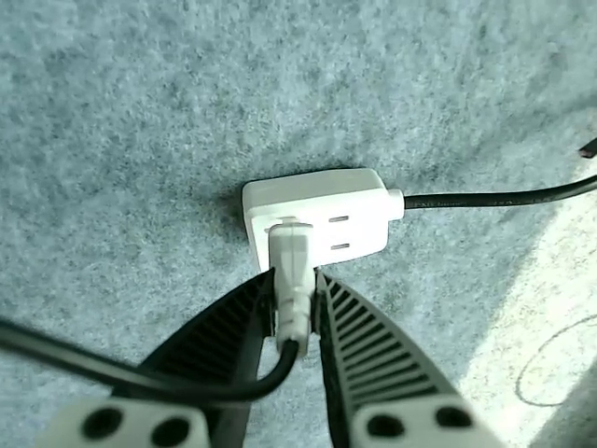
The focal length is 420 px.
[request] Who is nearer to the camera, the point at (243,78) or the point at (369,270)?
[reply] The point at (243,78)
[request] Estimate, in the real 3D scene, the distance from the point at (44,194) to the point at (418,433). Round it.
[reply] ~13 cm
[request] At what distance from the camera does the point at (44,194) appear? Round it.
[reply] ~14 cm
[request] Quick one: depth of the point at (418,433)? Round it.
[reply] ~7 cm
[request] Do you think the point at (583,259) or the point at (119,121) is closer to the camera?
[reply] The point at (119,121)
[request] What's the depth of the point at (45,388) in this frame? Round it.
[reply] ~19 cm
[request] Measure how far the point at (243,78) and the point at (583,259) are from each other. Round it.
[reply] ~19 cm
